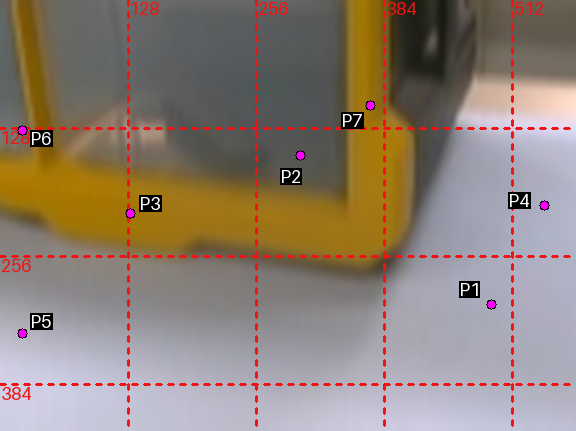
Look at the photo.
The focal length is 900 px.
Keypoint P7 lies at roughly 27.1 centimeters from the camera.
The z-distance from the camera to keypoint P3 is 31.2 centimeters.
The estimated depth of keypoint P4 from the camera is 34.0 centimeters.
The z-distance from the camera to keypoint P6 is 33.1 centimeters.
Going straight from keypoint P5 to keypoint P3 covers 6.0 centimeters.
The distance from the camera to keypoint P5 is 27.6 centimeters.
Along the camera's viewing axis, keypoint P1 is 28.4 centimeters out.
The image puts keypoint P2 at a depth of 29.6 centimeters.
